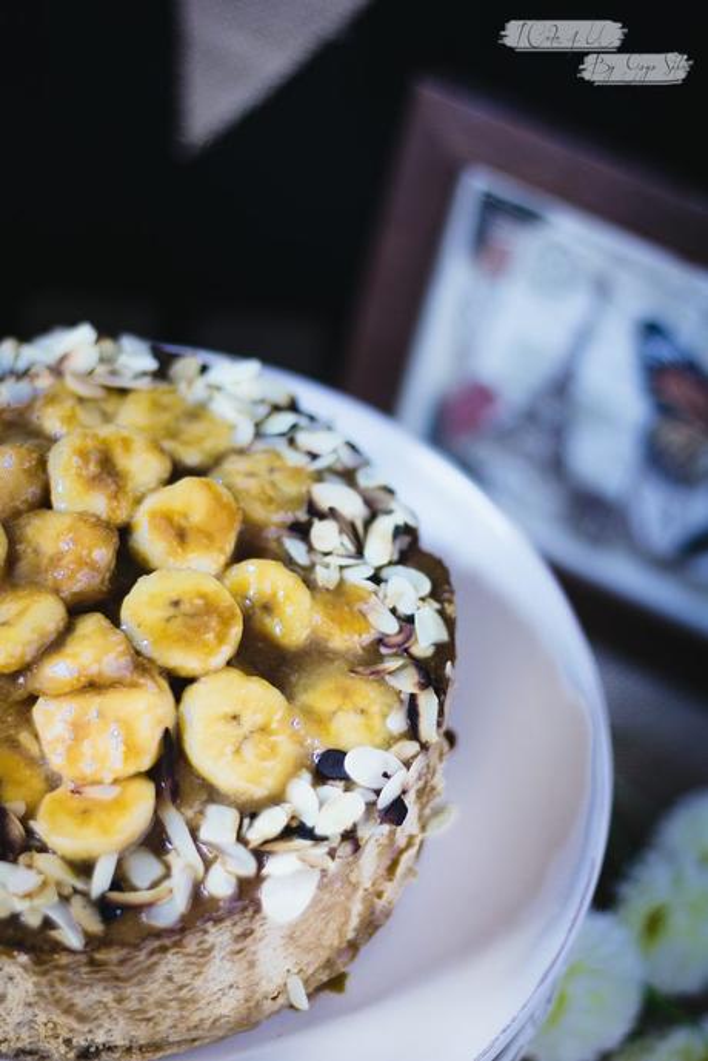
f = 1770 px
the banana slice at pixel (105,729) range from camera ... 39.2 cm.
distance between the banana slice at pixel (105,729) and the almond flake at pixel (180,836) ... 2.9 cm.
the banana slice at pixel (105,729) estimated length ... 3.1 cm.
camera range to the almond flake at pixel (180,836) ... 39.4 cm.
